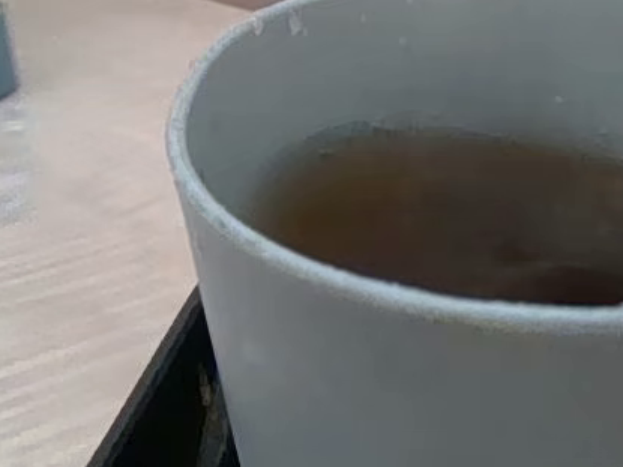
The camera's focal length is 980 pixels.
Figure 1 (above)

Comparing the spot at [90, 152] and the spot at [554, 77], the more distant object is the spot at [90, 152].
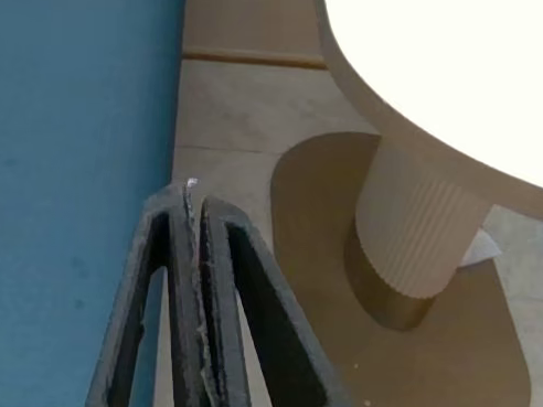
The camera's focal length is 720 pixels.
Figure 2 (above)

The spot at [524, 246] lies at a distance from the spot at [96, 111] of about ninety-eight centimetres.
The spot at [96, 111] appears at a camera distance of eighty-three centimetres.
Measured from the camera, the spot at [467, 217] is one hundred nine centimetres away.
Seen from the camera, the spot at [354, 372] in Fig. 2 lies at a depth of one hundred twenty centimetres.
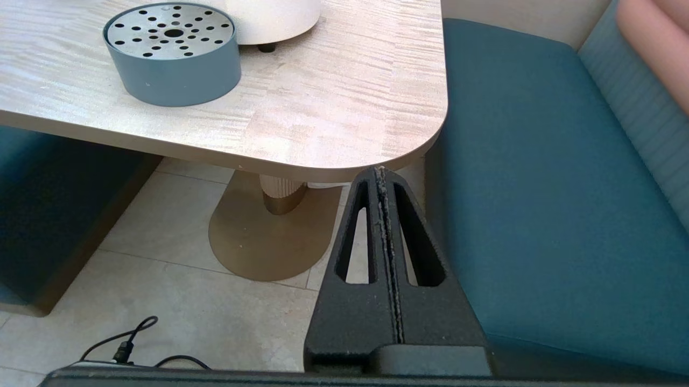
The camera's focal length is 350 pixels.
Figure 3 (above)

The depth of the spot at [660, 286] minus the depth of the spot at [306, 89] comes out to twenty-seven centimetres.
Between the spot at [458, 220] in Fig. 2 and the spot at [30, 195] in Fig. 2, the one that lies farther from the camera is the spot at [458, 220] in Fig. 2.
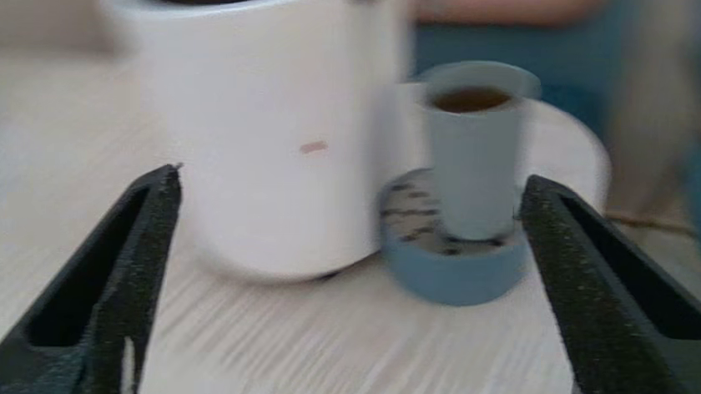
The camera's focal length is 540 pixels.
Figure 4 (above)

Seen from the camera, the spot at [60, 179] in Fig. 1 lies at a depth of fifty-nine centimetres.
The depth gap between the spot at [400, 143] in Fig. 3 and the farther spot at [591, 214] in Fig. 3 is forty centimetres.
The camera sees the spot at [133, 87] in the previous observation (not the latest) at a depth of thirty-two centimetres.
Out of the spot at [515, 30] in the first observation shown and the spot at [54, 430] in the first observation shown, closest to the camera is the spot at [515, 30] in the first observation shown.
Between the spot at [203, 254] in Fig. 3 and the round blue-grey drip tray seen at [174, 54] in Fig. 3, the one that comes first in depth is the round blue-grey drip tray seen at [174, 54] in Fig. 3.
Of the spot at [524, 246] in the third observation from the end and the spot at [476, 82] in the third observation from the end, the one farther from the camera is the spot at [524, 246] in the third observation from the end.
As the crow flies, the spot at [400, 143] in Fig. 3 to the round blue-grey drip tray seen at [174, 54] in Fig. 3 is twenty-two centimetres.
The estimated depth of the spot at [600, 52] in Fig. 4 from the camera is one hundred twenty-one centimetres.
